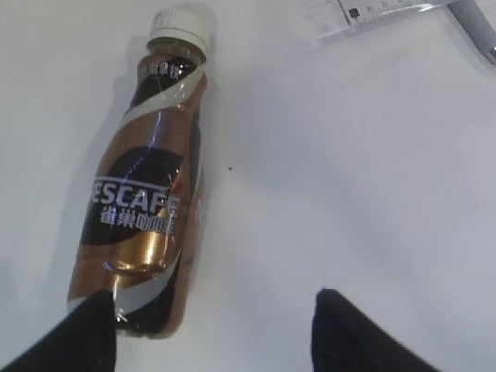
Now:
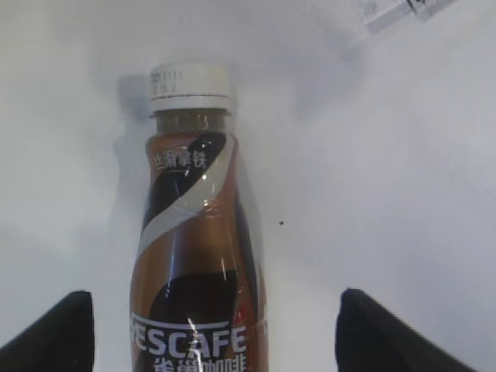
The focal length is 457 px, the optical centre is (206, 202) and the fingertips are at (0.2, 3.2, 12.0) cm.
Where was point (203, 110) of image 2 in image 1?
[187, 44]
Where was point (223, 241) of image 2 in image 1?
[179, 133]
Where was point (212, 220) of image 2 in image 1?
[175, 116]
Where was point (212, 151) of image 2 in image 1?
[186, 70]
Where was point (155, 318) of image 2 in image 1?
[112, 174]
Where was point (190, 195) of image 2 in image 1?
[164, 94]
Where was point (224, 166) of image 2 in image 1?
[192, 85]
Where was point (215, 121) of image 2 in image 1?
[194, 57]
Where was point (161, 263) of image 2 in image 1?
[129, 136]
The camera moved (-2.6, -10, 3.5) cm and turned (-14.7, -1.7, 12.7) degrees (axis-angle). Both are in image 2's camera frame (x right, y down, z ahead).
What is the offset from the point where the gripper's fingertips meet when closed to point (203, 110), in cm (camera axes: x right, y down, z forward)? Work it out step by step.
In image 1: (187, 44)
Lens distortion: small
Without the rotation = (187, 44) rotated by (14.7, 1.7, -12.7) degrees = (146, -94)
Shift in y = -94 - 110 = -204 px
Pixels from centre = -94 - 202 = -296 px
Depth = (focal length × move down - pixels from centre × move ahead) / shift = (457 × (-10) - (-296) × 3.5) / (-204) = (-4570 - (-1036)) / (-204) = -3534 / (-204) = 17.3 cm
Right of the camera = (x - centre x) × depth / focal length = (203 - 206) × 17.3 / 457 = -0.1 cm
Down from the camera = (y - centre y) × depth / focal length = (110 - 202) × 17.3 / 457 = -3.5 cm
From the fingertips = (right, down, depth) - fingertips = (-0.1, -3.5, 17.3) - (0.2, 3.2, 12.0) = (-0.3, -6.7, 5.3) cm
If I closed now, would that point be between the fingertips? no
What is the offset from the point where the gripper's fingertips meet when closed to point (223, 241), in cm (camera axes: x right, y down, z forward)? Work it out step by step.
In image 1: (179, 133)
Lens distortion: small
Without the rotation = (179, 133) rotated by (14.7, 1.7, -12.7) degrees = (162, 14)
Shift in y = 14 - 241 = -227 px
Pixels from centre = 14 - 202 = -188 px
Depth = (focal length × move down - pixels from centre × move ahead) / shift = (457 × (-10) - (-188) × 3.5) / (-227) = (-4570 - (-658)) / (-227) = -3912 / (-227) = 17.2 cm
Right of the camera = (x - centre x) × depth / focal length = (223 - 206) × 17.2 / 457 = 0.6 cm
Down from the camera = (y - centre y) × depth / focal length = (241 - 202) × 17.2 / 457 = 1.5 cm
From the fingertips = (right, down, depth) - fingertips = (0.6, 1.5, 17.2) - (0.2, 3.2, 12.0) = (0.4, -1.7, 5.2) cm
If I closed now, would that point be between the fingertips? no
